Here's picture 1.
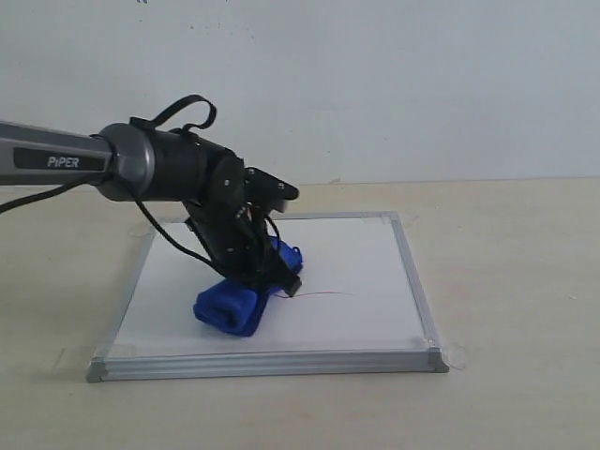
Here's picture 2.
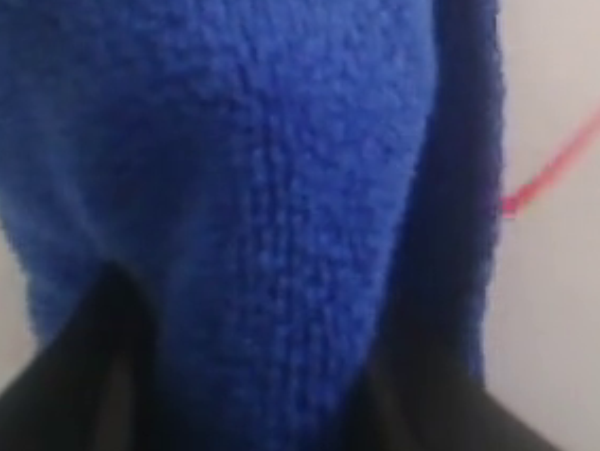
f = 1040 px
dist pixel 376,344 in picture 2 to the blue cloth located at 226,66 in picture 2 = 29 mm
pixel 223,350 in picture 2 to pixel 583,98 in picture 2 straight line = 70 mm
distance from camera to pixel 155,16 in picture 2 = 88 mm
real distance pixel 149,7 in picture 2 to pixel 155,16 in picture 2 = 1 mm
